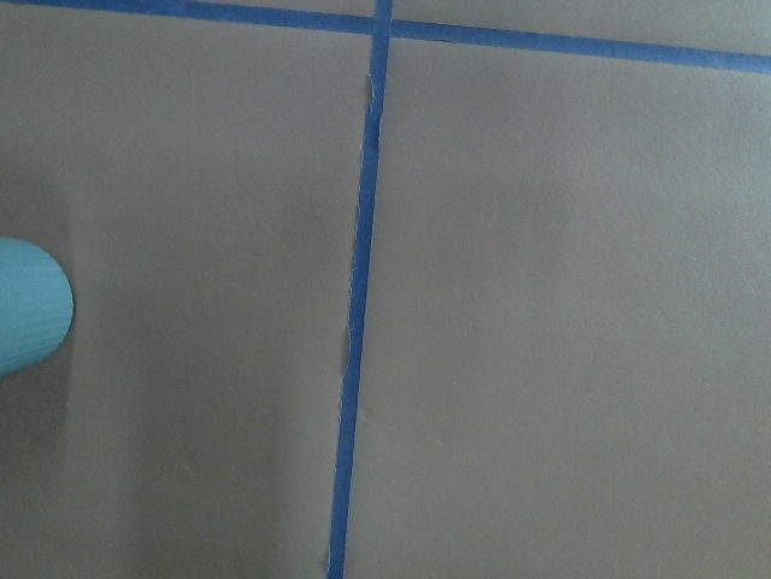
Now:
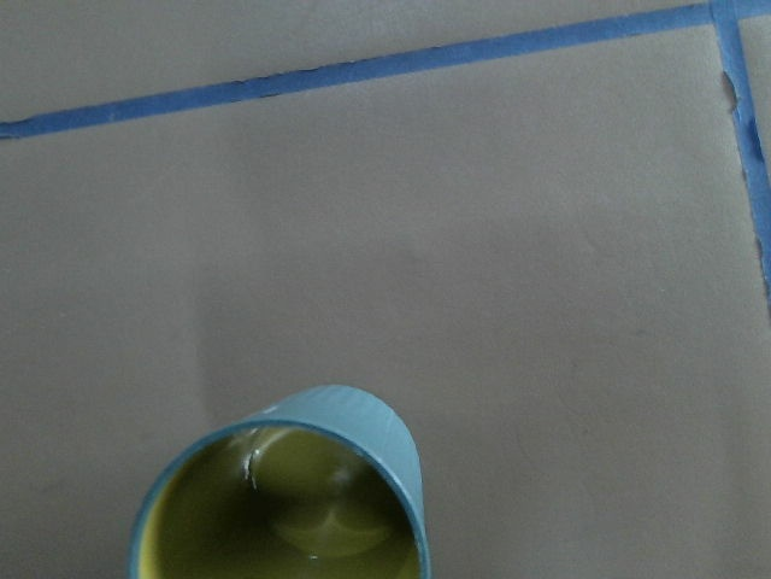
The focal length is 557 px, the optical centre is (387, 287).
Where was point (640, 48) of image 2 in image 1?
[311, 41]
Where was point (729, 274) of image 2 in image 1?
[332, 228]
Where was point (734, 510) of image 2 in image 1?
[292, 394]
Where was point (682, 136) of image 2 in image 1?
[324, 117]
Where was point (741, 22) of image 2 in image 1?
[391, 39]
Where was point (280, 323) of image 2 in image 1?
out of view
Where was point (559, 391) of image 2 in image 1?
[189, 283]
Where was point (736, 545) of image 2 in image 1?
[287, 418]
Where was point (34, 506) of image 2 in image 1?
out of view
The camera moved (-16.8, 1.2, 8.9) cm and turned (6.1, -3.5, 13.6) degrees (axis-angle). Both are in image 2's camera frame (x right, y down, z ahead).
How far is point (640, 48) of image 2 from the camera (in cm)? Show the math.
In image 1: (311, 41)
Lens distortion: small
Corrected for the turn = (311, 41) rotated by (-6.1, 3.5, -13.6) degrees = (301, 130)
Disparity in x = 301 - 640 = -339 px
Pixels from centre = 301 - 387 = -86 px
Depth = (focal length · move right - pixels from centre · move ahead) / disparity = (557 · (-16.8) - (-86) · 8.9) / (-339) = (-9357.6 - (-765.4)) / (-339) = -8592.2 / (-339) = 25.3 cm
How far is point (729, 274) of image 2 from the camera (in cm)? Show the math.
In image 1: (332, 228)
Lens distortion: small
Corrected for the turn = (332, 228) rotated by (-6.1, 3.5, -13.6) degrees = (361, 298)
Disparity in x = 361 - 729 = -368 px
Pixels from centre = 361 - 387 = -26 px
Depth = (focal length · move right - pixels from centre · move ahead) / disparity = (557 · (-16.8) - (-26) · 8.9) / (-368) = (-9357.6 - (-231.4)) / (-368) = -9126.2 / (-368) = 24.8 cm
